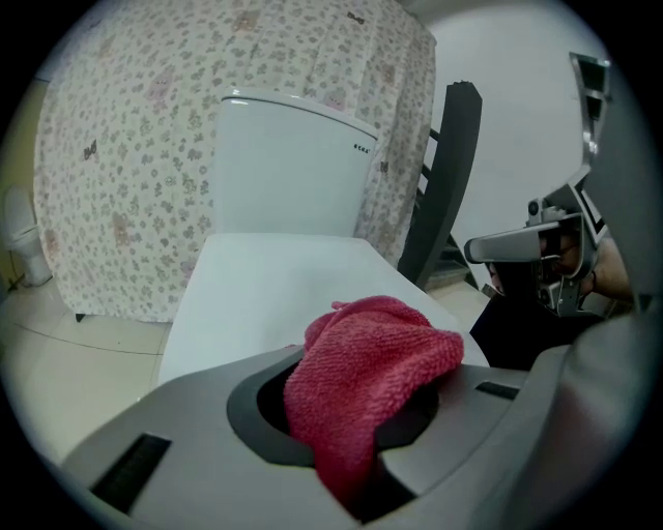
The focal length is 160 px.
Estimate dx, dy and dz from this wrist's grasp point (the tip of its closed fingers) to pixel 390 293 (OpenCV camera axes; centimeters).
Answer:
(8.5, -0.4, 13.0)

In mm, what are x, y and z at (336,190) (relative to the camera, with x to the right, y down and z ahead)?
(10, -167, 342)

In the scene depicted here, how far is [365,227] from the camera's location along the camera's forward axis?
28.43 inches

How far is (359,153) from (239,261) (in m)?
0.343

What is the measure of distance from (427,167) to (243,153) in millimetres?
927

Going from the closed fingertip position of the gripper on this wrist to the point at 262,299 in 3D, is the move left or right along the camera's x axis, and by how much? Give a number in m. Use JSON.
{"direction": "left", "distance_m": 0.090}

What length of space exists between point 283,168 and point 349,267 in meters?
0.232

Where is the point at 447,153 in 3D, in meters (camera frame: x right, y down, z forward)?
(0.561, -0.535, 0.565)

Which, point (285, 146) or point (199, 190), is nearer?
point (285, 146)

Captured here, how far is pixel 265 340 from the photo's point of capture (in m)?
0.143

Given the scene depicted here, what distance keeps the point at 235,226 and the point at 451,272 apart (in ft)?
5.265

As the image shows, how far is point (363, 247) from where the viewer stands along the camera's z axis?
13.91 inches

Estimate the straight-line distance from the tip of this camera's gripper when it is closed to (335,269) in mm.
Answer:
153

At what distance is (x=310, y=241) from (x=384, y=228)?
619 millimetres

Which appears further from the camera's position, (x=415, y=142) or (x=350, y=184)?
(x=415, y=142)

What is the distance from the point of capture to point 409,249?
2.696 ft

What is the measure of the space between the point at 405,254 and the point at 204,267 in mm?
896

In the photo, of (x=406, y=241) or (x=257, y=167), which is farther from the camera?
(x=406, y=241)

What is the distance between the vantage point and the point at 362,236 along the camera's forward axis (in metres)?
0.743

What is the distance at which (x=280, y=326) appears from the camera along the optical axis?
0.509 ft

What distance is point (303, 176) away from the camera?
29.5 centimetres

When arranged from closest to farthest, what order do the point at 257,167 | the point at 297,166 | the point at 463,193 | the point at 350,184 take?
the point at 257,167
the point at 297,166
the point at 350,184
the point at 463,193

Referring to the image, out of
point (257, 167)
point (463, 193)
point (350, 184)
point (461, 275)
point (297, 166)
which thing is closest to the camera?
point (257, 167)

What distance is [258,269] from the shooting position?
8.26 inches

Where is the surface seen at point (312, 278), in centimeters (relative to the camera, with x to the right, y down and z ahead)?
(-2.9, 2.3, 22.5)

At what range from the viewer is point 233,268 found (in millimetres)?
197

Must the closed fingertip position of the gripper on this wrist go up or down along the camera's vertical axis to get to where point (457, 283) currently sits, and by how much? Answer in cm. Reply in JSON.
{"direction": "down", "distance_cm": 15.4}
